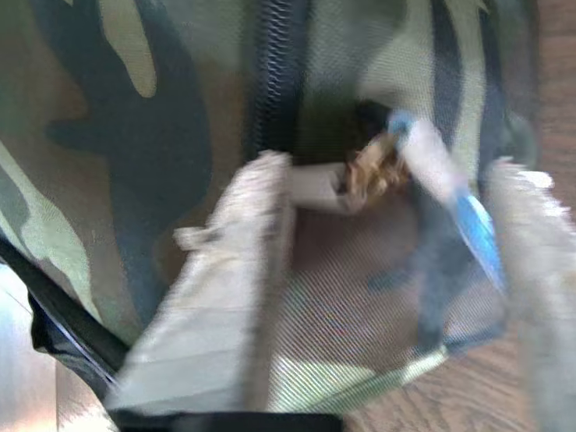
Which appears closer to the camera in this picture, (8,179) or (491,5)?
(491,5)

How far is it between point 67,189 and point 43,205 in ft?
0.07

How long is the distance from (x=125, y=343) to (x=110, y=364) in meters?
0.01

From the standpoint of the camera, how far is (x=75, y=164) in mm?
225

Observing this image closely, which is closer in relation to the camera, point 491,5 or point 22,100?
point 491,5

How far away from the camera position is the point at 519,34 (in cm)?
21.6

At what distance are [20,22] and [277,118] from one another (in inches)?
6.34

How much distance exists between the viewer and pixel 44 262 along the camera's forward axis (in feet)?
0.84

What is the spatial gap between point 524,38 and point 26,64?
0.755ft

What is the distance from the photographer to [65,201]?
0.756 feet

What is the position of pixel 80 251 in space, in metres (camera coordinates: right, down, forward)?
(-0.087, 0.015, 0.226)

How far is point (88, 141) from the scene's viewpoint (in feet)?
0.72

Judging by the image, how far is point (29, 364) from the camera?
895 mm

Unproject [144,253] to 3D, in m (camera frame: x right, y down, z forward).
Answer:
(-0.054, 0.015, 0.201)

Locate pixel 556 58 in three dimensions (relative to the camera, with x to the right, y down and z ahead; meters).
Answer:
(0.127, -0.074, 0.223)

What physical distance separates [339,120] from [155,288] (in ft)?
0.31

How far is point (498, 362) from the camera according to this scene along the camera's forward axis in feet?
0.85

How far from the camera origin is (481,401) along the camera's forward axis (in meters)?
0.27

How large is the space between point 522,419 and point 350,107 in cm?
19.6

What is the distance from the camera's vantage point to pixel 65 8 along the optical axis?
218 millimetres
